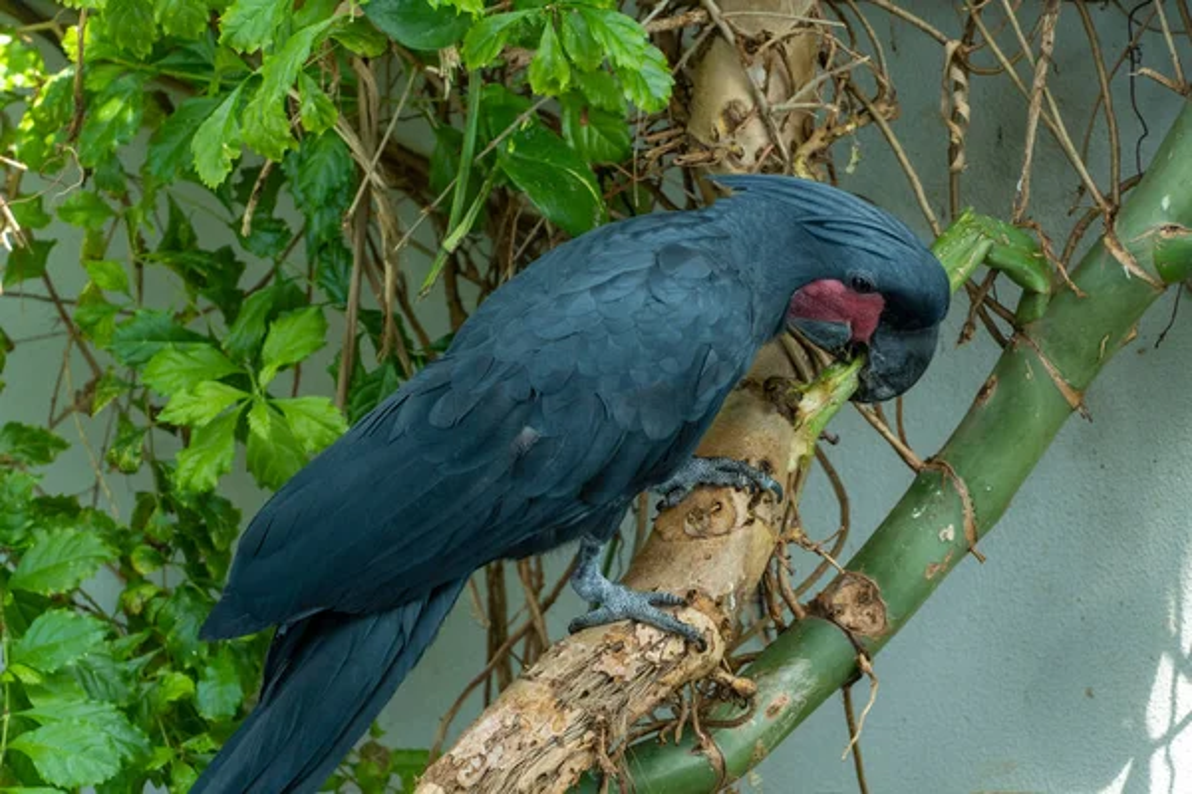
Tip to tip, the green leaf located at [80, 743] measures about 7.7 cm.
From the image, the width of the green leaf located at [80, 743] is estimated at 4.6 cm.
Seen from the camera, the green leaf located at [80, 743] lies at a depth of 111.2 cm.
